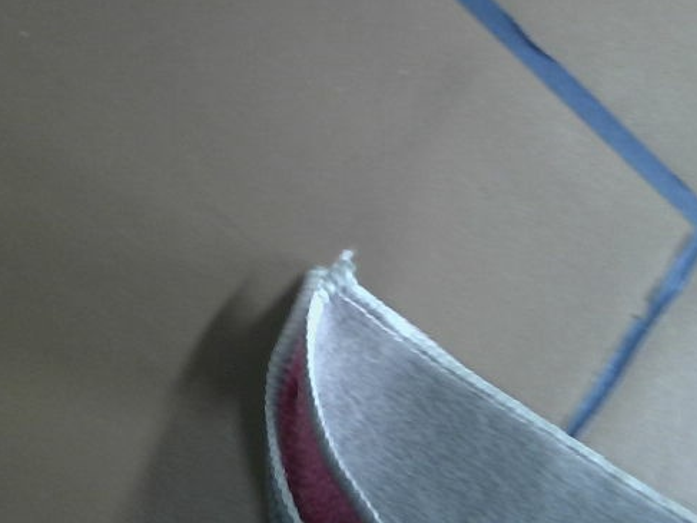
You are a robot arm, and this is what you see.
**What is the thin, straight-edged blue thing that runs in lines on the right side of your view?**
It looks like strips of blue tape stuck to the surface.

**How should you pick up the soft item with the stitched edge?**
Pinch it gently near its raised corner and lift slowly so it doesn't slip or bunch up.

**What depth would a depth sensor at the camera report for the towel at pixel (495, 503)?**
22.0cm

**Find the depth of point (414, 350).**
21.1cm

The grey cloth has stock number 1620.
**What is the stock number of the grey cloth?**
1620

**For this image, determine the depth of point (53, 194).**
18.4cm

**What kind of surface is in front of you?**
It is a flat, plain, brownish-grey surface.

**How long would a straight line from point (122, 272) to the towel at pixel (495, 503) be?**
14.0cm

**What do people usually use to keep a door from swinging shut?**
A doorstop

